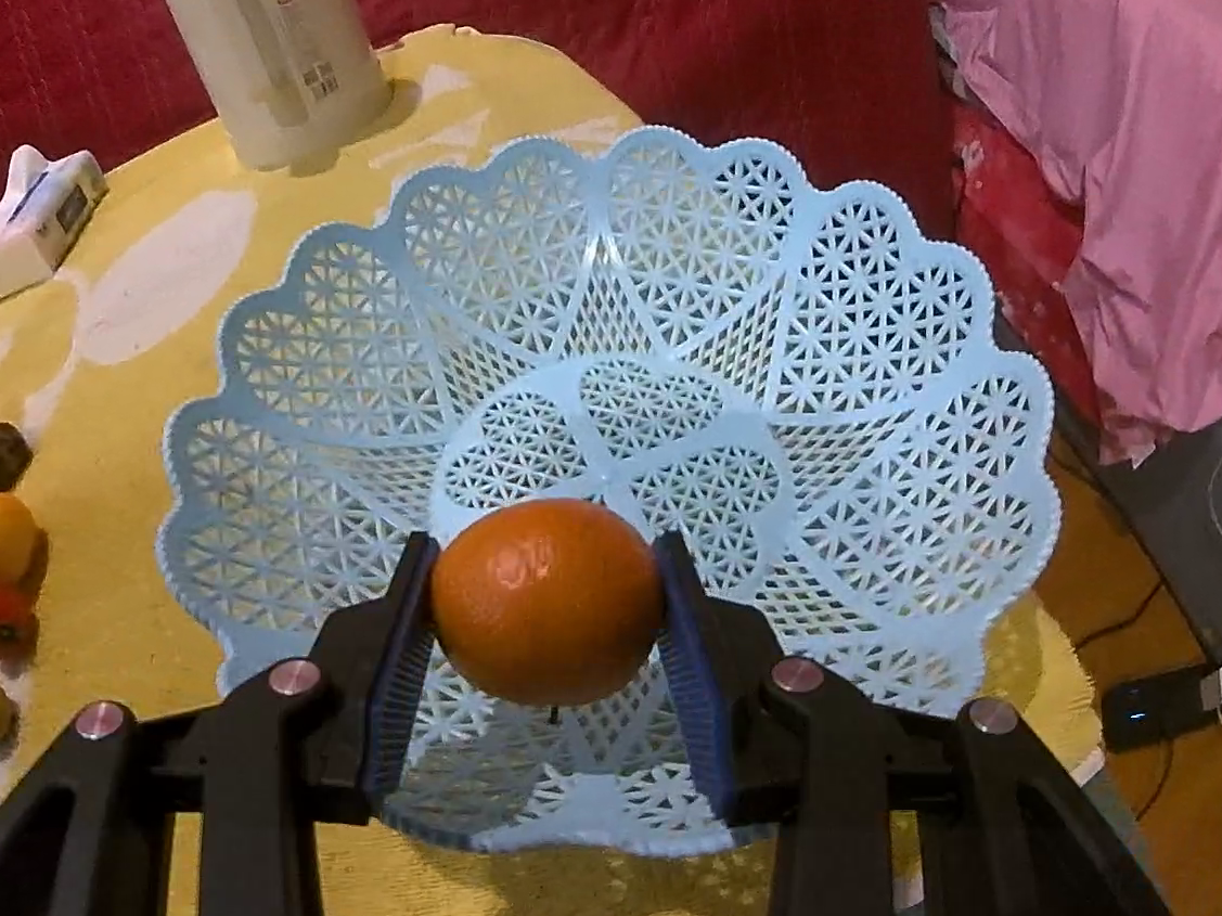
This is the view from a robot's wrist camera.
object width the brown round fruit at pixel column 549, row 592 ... 3.7 centimeters.
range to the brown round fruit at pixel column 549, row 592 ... 9.7 centimeters.
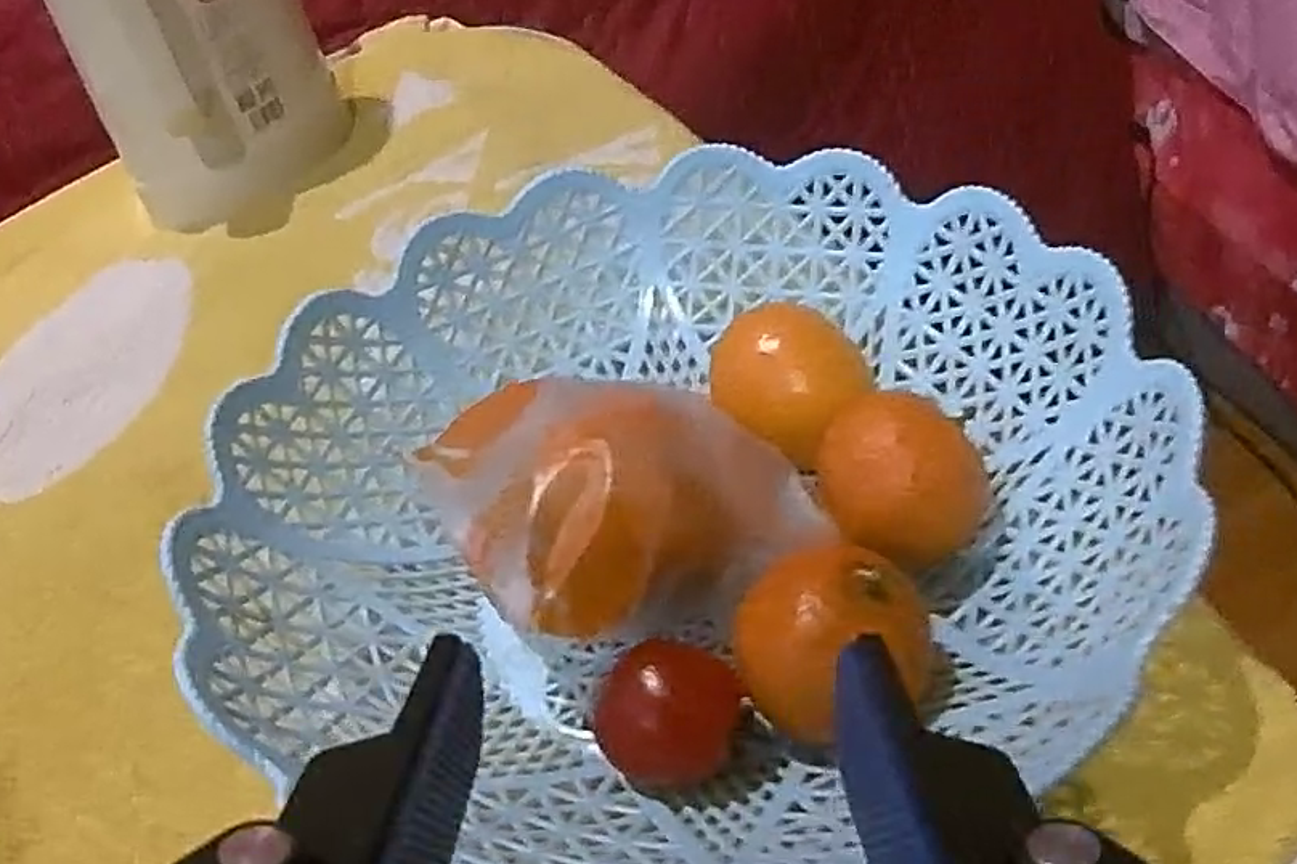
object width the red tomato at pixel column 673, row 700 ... 2.6 centimeters.
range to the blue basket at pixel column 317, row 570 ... 21.7 centimeters.
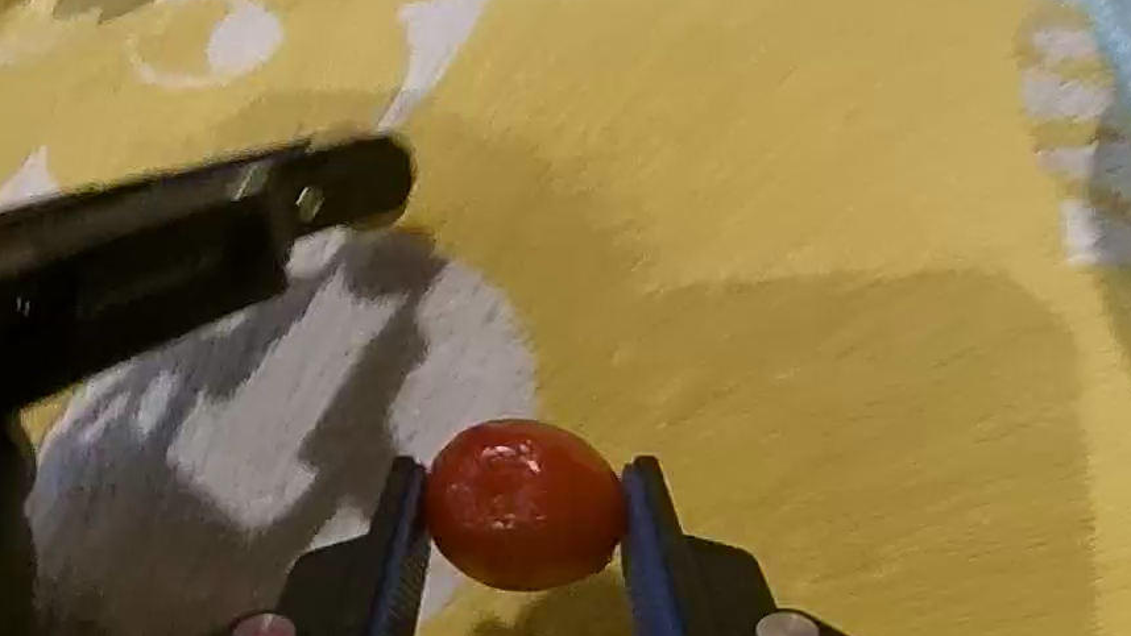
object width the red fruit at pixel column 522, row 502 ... 2.8 centimeters.
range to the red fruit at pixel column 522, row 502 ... 10.9 centimeters.
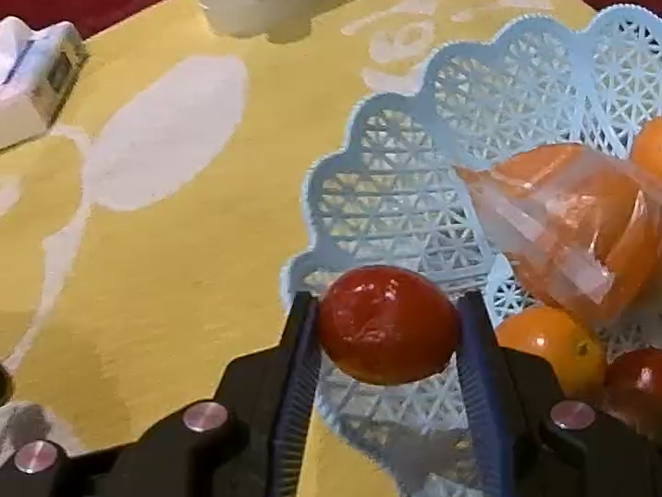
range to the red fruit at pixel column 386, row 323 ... 10.9 centimeters.
